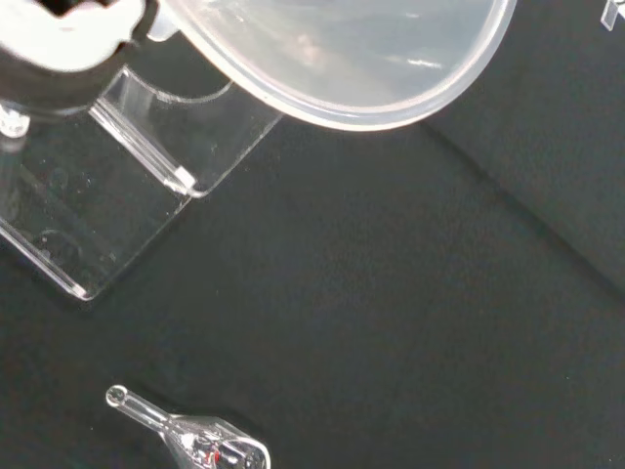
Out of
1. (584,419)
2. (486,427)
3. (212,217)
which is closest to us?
(212,217)

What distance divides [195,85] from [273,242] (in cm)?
12.1

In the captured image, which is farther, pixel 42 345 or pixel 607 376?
pixel 607 376

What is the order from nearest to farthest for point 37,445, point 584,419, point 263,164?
point 37,445 → point 263,164 → point 584,419

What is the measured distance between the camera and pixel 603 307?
57.3cm

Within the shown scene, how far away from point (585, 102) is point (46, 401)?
0.58 m

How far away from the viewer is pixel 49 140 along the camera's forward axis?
0.36m

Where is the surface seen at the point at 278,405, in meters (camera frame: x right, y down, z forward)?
(-0.024, 0.110, 0.389)

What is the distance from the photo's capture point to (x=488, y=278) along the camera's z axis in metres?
0.51

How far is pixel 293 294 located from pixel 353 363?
0.07 metres

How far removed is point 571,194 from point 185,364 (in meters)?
0.42

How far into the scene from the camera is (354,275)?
0.44 meters

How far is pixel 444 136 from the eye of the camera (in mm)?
523

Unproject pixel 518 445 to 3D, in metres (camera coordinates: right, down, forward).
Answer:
(0.162, 0.168, 0.480)

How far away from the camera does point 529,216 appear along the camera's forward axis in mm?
552

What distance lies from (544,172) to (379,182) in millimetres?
199

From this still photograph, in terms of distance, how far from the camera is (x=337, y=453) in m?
0.40

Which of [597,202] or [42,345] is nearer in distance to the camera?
[42,345]

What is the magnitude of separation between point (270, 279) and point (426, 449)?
0.558ft

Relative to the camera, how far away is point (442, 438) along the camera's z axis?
44.6 centimetres

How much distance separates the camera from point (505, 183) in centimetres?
54.6

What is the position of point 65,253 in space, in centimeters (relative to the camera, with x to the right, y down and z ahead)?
(-14.4, 1.0, 34.7)

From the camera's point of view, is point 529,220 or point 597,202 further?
point 597,202
